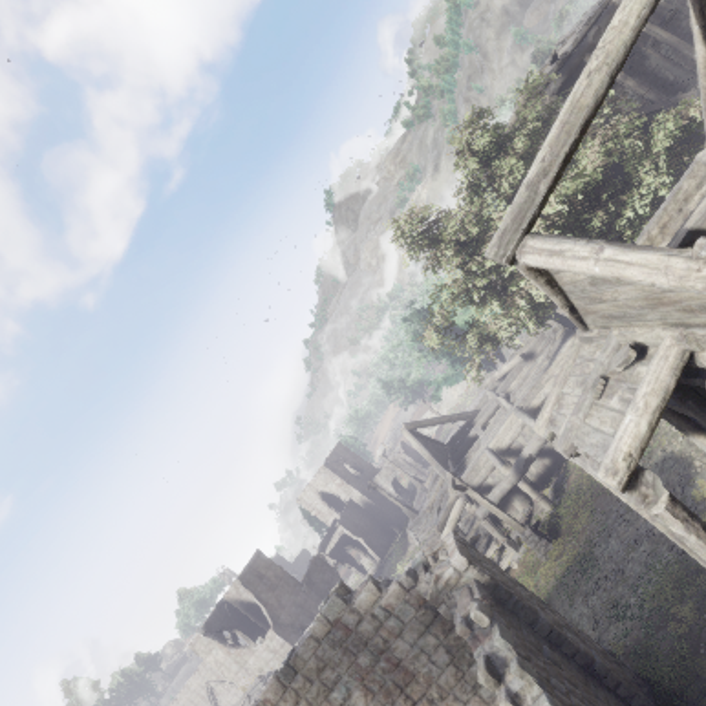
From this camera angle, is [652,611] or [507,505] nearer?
[652,611]

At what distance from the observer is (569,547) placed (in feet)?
70.5

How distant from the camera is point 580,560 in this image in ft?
66.5

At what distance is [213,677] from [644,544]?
42091 millimetres

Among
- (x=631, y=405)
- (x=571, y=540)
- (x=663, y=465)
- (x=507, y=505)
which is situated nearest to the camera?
(x=631, y=405)

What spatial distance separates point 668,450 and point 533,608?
886 cm

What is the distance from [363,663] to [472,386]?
5694 cm

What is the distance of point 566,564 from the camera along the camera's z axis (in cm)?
2088

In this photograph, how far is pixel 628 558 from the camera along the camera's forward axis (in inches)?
708

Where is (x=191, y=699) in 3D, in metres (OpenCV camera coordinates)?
(-13.57, 29.13, 49.22)

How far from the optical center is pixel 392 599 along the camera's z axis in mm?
13346

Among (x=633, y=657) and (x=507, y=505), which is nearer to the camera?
(x=633, y=657)

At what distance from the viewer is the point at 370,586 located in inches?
526

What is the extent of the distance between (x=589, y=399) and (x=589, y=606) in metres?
10.9

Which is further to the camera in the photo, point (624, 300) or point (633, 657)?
point (633, 657)

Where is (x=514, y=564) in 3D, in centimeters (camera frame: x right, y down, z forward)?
(674, 875, 2448)

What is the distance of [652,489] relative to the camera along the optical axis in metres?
8.66

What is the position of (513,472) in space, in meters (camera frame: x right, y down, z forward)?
(6.71, 4.99, 24.61)

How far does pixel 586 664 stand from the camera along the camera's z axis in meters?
12.7

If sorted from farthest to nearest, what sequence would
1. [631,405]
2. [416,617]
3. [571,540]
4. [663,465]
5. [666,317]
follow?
1. [571,540]
2. [663,465]
3. [416,617]
4. [631,405]
5. [666,317]

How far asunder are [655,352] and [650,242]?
4392mm

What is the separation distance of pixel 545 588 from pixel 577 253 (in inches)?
691

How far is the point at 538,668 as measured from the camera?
1106cm
